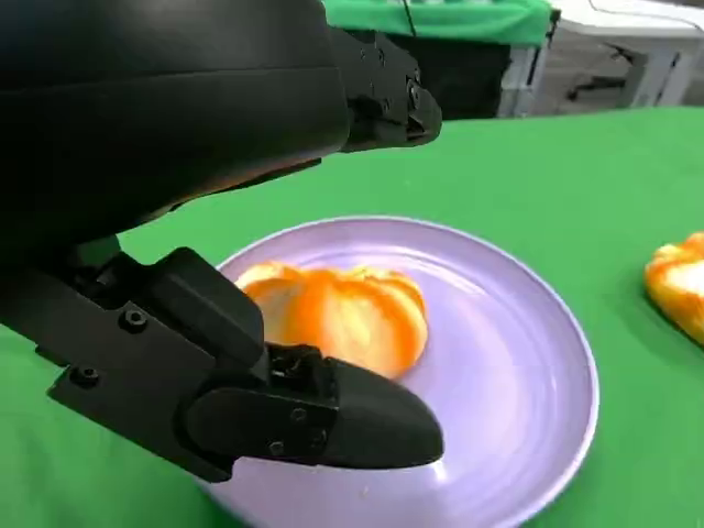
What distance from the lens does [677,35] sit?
0.869 meters

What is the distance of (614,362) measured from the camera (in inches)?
8.91

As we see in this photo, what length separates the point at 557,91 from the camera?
276.1 centimetres

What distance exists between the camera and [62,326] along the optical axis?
75 mm

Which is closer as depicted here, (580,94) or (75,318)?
(75,318)

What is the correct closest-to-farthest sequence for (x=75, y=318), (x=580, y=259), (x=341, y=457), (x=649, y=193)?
1. (x=75, y=318)
2. (x=341, y=457)
3. (x=580, y=259)
4. (x=649, y=193)

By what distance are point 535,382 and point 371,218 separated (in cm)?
14.2

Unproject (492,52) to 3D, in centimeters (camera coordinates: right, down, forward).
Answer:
(24.0, -38.4, 77.0)

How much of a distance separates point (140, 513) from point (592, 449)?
0.610 ft

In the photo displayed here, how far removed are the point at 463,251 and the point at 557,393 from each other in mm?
104

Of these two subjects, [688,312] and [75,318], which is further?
[688,312]

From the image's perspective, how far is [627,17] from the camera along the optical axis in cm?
92.3

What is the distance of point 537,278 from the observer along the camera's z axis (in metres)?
0.237

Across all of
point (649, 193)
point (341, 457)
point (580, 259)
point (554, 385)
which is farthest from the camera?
point (649, 193)

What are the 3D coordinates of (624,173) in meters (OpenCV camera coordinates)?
(0.261, -0.091, 0.421)

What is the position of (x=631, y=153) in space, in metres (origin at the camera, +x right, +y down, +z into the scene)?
(0.297, -0.122, 0.465)

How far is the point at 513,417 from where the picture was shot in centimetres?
19.5

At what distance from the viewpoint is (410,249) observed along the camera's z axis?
0.282 metres

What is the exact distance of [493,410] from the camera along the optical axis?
199 mm

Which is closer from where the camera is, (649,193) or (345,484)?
(345,484)

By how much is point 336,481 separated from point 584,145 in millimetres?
458

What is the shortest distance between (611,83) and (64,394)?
3.383 metres
